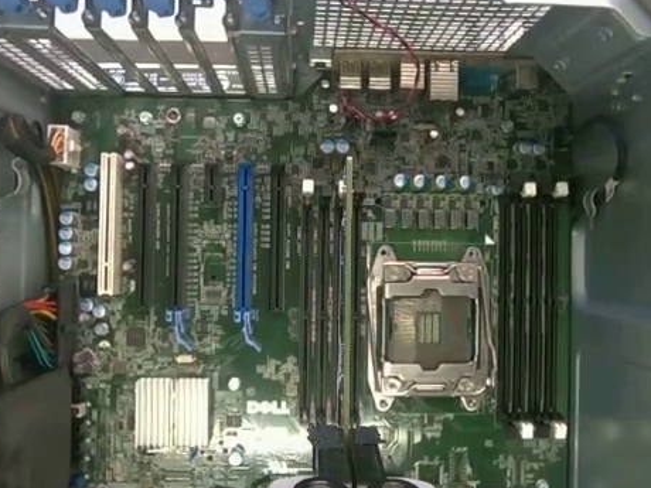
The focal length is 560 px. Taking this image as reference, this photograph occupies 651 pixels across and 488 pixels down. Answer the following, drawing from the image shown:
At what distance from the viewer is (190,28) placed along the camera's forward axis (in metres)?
0.24

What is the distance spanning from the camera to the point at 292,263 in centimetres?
34.8

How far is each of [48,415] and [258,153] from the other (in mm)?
189

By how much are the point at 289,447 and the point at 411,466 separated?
0.254ft

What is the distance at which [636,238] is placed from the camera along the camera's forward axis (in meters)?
0.29

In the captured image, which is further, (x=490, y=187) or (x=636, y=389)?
(x=490, y=187)

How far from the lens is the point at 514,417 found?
1.140 feet

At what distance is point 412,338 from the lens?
349 mm

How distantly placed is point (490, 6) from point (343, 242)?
0.16 m

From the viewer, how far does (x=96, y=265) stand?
1.123 ft

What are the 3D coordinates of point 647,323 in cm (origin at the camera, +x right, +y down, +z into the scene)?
(15.9, 3.9, 27.7)

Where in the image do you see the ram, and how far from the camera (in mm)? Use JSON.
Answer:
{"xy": [348, 289], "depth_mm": 347}

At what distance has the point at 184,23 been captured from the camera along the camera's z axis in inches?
9.46

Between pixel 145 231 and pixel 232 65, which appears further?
pixel 145 231

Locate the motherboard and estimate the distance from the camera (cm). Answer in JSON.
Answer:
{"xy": [218, 317], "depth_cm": 34.6}

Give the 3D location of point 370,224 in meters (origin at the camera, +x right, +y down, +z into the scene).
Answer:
(0.028, -0.013, 0.351)

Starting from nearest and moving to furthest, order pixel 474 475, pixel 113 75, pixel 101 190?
pixel 113 75
pixel 101 190
pixel 474 475

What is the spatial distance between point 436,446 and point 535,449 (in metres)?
0.06

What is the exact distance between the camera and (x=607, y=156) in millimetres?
314
